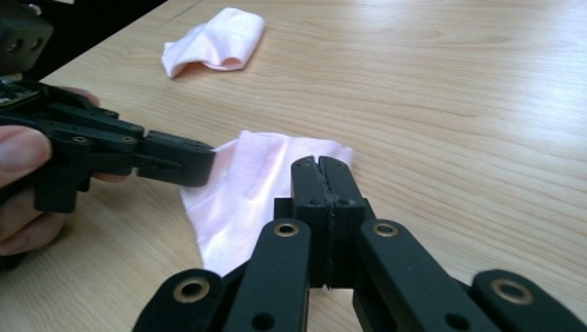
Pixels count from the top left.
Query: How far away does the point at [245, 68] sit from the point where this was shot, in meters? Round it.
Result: About 0.28 m.
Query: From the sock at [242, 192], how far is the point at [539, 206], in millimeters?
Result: About 148 mm.
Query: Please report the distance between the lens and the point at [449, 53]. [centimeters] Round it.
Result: About 23 cm.
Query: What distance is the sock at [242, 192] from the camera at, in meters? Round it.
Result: About 0.17 m.
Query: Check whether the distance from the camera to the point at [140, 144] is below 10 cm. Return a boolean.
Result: False
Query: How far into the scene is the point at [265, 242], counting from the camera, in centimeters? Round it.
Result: About 7 cm.
